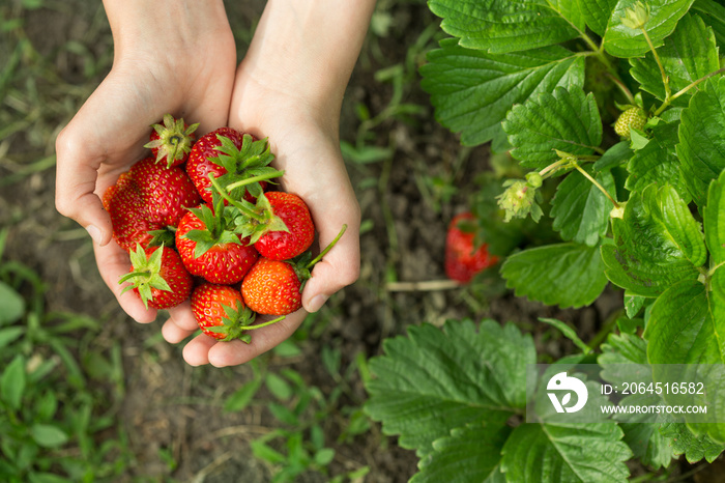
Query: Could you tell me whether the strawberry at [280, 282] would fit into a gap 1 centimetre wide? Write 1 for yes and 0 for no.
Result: 0
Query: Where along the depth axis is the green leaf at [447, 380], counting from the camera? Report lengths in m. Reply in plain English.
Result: In this image, the depth of the green leaf at [447, 380] is roughly 0.382 metres.
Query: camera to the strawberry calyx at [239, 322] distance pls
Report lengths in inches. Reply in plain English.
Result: The strawberry calyx at [239, 322] lies at roughly 13.9 inches from the camera.
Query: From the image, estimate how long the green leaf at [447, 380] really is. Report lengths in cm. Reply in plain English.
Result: In the real world, the longest dimension of the green leaf at [447, 380] is about 8.6 centimetres.
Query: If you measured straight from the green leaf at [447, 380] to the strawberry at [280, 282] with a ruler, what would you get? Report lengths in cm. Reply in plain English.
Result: The vector from the green leaf at [447, 380] to the strawberry at [280, 282] has a length of 9.7 centimetres.
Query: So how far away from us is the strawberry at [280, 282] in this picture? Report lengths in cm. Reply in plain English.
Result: From the lens, the strawberry at [280, 282] is about 34.8 centimetres away.
